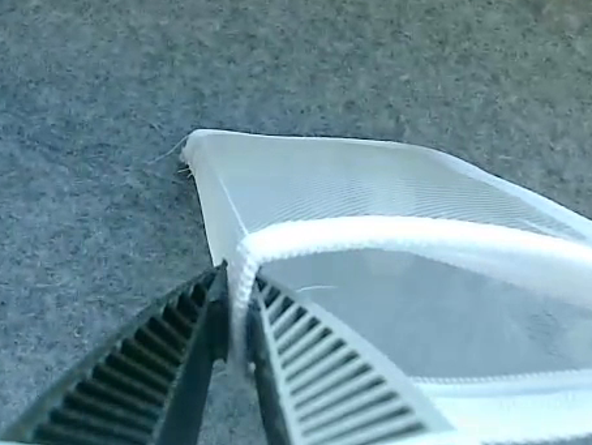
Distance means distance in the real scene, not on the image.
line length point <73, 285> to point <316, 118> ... 15.6 centimetres
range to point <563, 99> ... 36.2 centimetres
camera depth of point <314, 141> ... 32.1 centimetres
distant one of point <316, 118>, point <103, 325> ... Point <316, 118>
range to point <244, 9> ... 33.8 centimetres
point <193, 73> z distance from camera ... 32.2 centimetres
